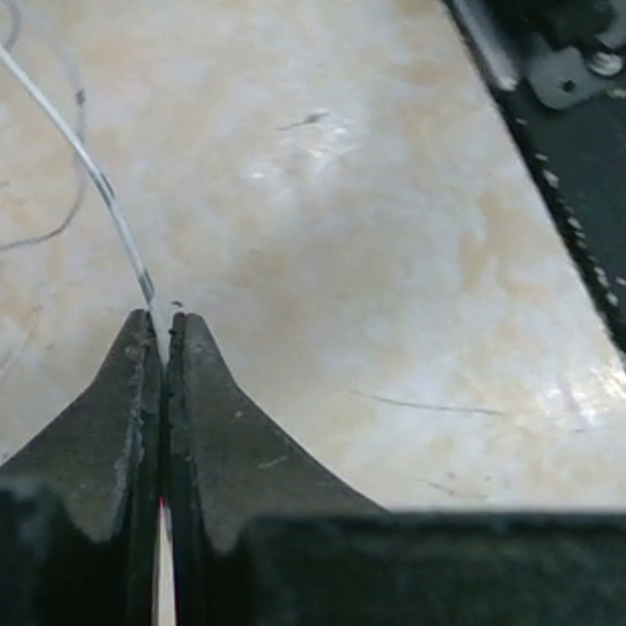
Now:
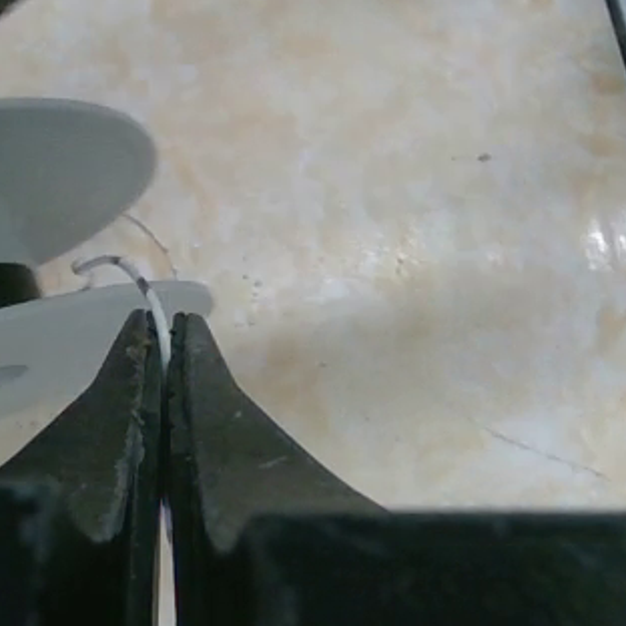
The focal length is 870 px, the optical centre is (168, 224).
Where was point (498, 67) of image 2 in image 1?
[304, 17]
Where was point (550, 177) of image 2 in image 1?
[381, 121]
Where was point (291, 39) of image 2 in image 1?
[92, 46]
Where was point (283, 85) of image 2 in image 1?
[96, 98]
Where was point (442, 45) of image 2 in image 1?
[242, 9]
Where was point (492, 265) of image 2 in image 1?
[343, 230]
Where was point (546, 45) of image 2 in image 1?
out of view
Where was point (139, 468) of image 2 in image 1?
on the gripper
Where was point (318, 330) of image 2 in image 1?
hidden
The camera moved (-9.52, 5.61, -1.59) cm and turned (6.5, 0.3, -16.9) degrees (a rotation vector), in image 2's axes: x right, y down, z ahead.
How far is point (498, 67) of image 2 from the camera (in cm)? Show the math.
Same point in image 1: (304, 17)
Lens distortion: small
With the camera's turn undone = (304, 17) rotated by (-6.5, -0.3, 16.9) degrees = (336, 164)
Shift in x = 336 - 498 = -162 px
Pixels from centre = 336 - 168 = 168 px
Depth = (focal length * move right - pixels from centre * move ahead) / shift = (870 * (-9.52) - 168 * (-1.59)) / (-162) = (-8282.4 - (-267.12)) / (-162) = -8015.28 / (-162) = 49.5 cm
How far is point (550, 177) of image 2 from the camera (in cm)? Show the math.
Same point in image 1: (381, 121)
Lens distortion: small
With the camera's turn undone = (381, 121) rotated by (-6.5, -0.3, 16.9) degrees = (382, 284)
Shift in x = 382 - 550 = -168 px
Pixels from centre = 382 - 168 = 214 px
Depth = (focal length * move right - pixels from centre * move ahead) / shift = (870 * (-9.52) - 214 * (-1.59)) / (-168) = (-8282.4 - (-340.26)) / (-168) = -7942.14 / (-168) = 47.3 cm
